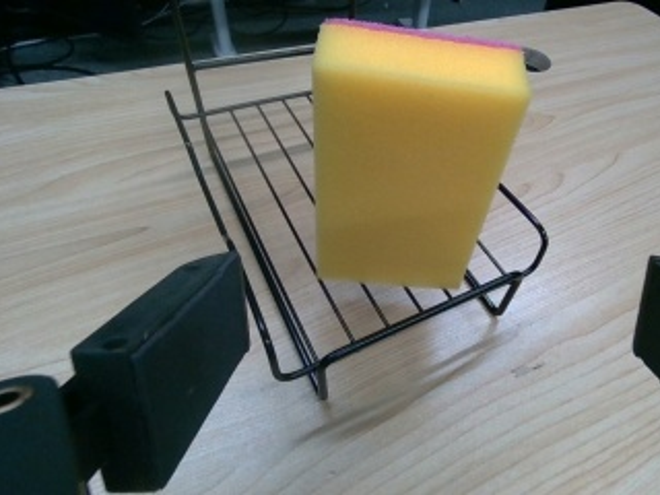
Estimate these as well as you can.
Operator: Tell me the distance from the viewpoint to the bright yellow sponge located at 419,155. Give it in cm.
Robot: 15.6 cm
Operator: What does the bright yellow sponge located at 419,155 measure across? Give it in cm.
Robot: 6.6 cm
